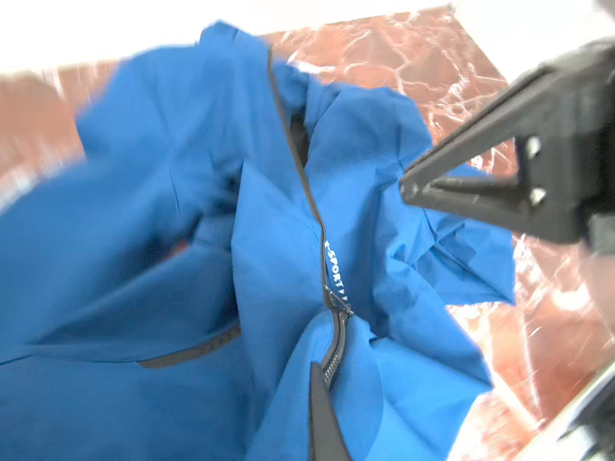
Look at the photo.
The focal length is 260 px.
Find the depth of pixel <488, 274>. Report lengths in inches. 13.4 inches
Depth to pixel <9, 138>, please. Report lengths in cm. 33.1 centimeters
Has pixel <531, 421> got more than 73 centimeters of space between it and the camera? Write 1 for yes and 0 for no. 0
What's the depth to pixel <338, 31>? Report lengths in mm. 522 millimeters
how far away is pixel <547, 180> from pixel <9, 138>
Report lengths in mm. 543 millimeters
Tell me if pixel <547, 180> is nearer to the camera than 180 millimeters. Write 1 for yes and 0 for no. 1
